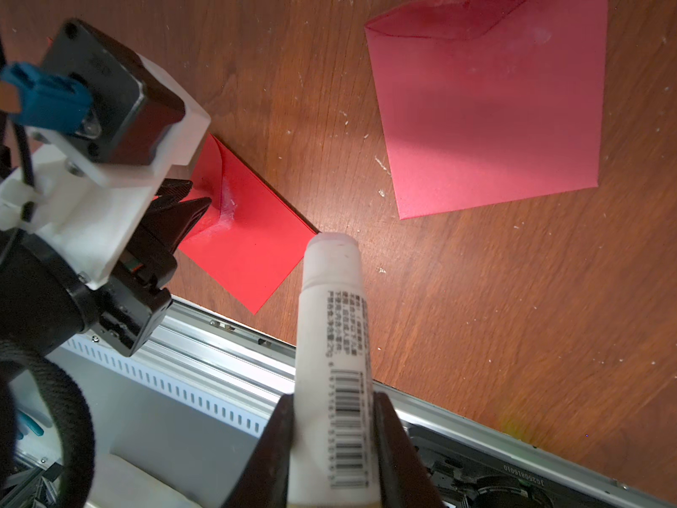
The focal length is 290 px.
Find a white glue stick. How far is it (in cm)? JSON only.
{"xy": [332, 456], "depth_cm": 6.9}
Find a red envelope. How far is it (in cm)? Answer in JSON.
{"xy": [491, 71], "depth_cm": 14.9}
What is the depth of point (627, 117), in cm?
14.1
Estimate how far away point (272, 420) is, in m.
0.078
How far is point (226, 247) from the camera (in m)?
0.242
